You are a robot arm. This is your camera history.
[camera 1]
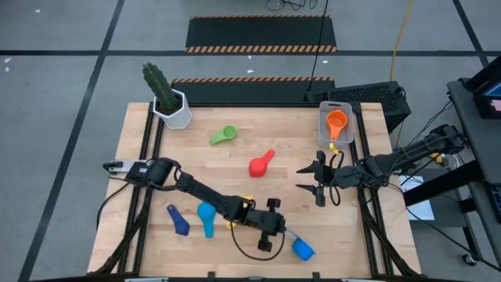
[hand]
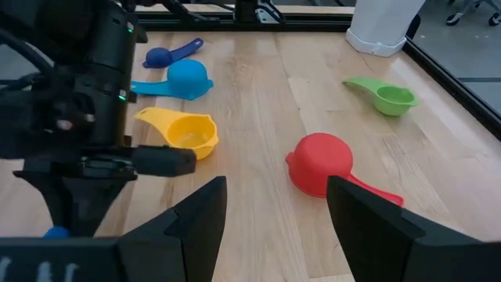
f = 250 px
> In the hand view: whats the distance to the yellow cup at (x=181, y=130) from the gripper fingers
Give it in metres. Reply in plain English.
About 0.262 m straight-line.
